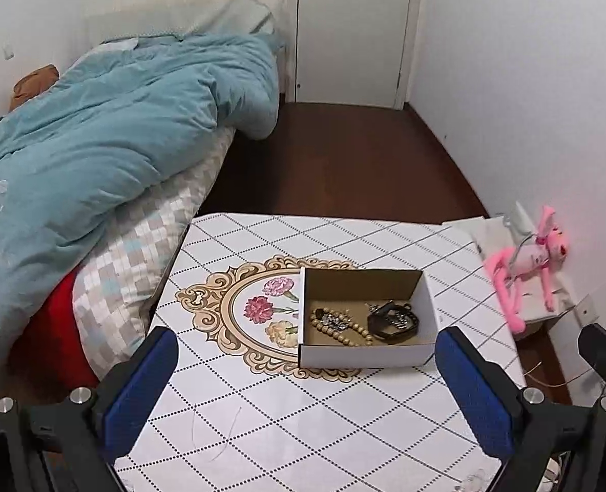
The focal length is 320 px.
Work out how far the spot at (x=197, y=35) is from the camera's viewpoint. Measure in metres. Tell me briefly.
Approximately 1.71 m.

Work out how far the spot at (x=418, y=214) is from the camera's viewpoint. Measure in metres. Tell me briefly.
Approximately 1.37 m.

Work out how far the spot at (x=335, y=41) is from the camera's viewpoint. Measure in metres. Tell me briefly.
Approximately 1.91 m.

